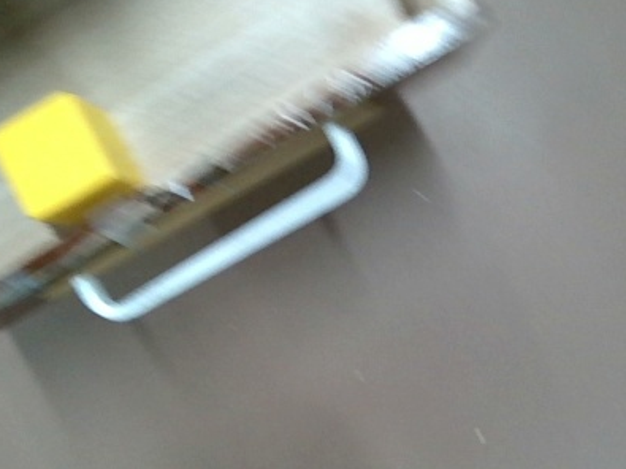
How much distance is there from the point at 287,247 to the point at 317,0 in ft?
0.61

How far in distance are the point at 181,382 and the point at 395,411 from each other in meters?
0.17

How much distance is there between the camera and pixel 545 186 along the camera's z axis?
45.4 cm

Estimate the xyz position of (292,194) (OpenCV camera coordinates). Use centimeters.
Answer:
(-1.5, -3.0, 47.2)

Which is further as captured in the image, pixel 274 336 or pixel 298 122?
pixel 274 336

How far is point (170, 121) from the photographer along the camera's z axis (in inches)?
14.08

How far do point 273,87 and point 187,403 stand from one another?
0.848 ft

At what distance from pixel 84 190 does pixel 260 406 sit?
0.23 metres

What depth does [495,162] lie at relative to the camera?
45.9 cm

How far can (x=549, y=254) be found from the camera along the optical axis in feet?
1.48

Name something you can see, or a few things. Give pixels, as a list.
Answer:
- handle (229, 238)

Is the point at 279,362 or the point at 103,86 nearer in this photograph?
the point at 103,86

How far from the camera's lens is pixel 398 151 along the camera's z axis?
0.47m

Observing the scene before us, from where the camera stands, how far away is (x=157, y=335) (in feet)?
1.58

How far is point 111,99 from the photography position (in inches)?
14.25

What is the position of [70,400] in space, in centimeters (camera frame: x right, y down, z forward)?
(-19.3, 13.2, 48.8)

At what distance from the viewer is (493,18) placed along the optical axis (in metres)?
0.47

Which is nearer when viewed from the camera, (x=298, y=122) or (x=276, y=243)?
(x=298, y=122)
